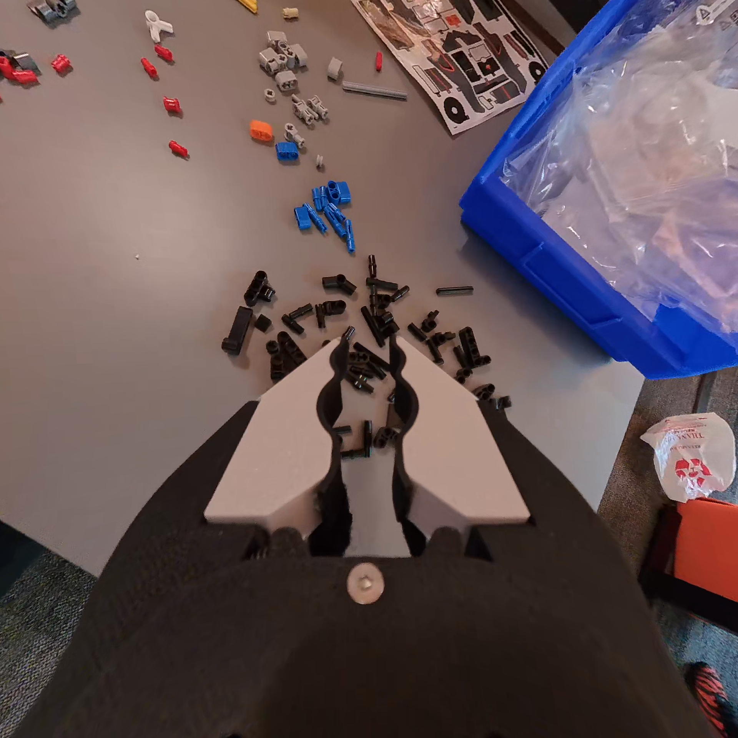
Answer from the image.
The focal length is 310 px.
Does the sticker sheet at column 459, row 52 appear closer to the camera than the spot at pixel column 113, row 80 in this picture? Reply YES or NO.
NO
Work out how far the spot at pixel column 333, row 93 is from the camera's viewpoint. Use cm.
It's 25 cm away.
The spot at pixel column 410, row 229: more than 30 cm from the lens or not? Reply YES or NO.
NO
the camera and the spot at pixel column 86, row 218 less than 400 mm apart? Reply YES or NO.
YES
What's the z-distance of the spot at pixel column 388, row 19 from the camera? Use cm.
28 cm from the camera.
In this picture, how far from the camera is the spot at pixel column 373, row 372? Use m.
It's 0.21 m away.
